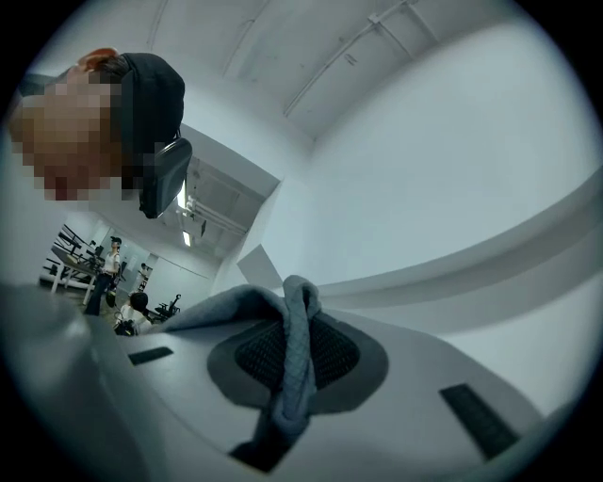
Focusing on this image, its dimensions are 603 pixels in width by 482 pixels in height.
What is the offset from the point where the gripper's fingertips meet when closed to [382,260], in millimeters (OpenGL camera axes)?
(192, 6, -197)

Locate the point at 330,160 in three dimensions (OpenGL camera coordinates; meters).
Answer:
(0.176, 0.502, -0.820)

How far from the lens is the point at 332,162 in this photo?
2.575 ft

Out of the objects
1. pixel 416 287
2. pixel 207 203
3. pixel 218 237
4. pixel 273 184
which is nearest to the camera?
pixel 416 287

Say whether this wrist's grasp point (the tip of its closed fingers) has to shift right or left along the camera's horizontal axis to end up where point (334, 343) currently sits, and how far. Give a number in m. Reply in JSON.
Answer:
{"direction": "right", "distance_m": 0.026}

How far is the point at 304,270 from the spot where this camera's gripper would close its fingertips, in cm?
43.1

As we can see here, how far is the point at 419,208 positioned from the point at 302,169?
3.248ft

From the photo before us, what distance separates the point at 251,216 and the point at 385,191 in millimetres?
2685

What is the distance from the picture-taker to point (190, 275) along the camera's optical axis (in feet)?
13.661

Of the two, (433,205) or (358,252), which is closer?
(433,205)

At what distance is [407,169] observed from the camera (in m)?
0.330

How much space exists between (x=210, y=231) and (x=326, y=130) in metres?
3.682

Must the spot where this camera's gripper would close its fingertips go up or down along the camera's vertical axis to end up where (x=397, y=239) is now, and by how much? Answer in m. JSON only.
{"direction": "up", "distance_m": 0.054}

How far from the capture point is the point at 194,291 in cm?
406.7

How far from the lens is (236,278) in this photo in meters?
1.666

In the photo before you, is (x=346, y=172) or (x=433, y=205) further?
(x=346, y=172)

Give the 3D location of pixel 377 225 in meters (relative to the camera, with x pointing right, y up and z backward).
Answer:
(0.200, 0.039, -0.354)

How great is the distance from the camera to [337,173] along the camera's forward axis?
2.186 ft

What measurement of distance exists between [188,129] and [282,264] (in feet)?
3.201

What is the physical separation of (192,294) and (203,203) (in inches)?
136.47

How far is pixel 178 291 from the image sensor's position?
3.729m

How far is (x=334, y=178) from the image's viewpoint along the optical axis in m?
0.667

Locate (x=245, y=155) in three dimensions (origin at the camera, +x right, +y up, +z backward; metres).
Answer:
(-0.353, 0.524, -0.776)

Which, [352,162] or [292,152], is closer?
[352,162]

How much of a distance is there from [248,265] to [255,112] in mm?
1302

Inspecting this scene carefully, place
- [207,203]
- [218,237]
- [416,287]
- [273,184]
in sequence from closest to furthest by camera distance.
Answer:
[416,287] < [273,184] < [207,203] < [218,237]

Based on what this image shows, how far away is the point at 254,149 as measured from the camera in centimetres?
84.1
